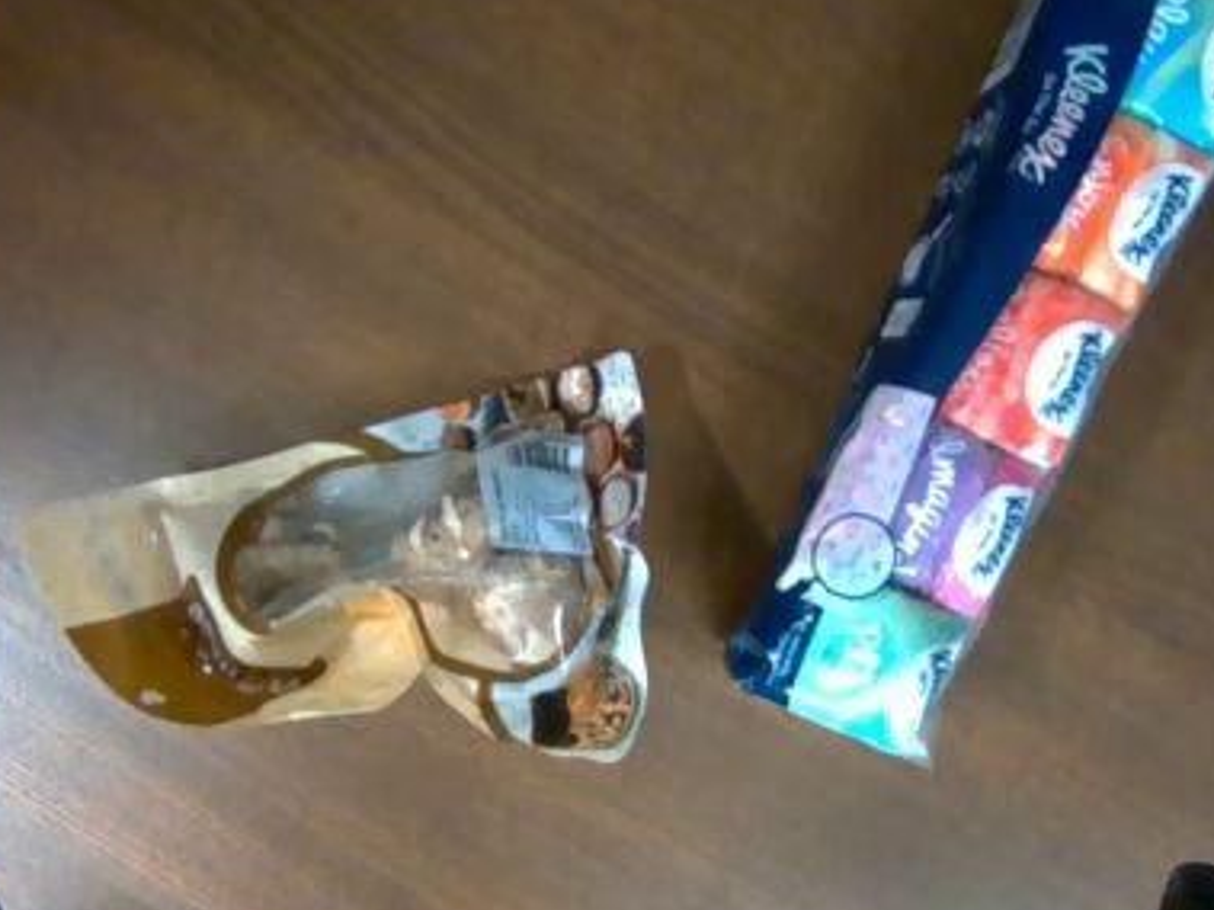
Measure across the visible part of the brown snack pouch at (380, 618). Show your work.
True size: about 17.8 cm
Edges: (113, 691), (639, 549)
Size in the image = sqrt((639 - 113)^2 + (691 - 549)^2) = 545 px
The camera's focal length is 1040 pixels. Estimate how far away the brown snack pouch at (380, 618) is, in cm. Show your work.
Depth = focal length * true size / size in the image = 1040 * 17.8 / 545 = 34.0 cm
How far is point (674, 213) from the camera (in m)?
0.37
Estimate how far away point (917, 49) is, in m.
0.36
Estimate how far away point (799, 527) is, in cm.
34.1
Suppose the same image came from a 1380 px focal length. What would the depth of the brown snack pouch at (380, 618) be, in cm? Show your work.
Depth = focal length * true size / size in the image = 1380 * 17.8 / 545 = 45.1 cm
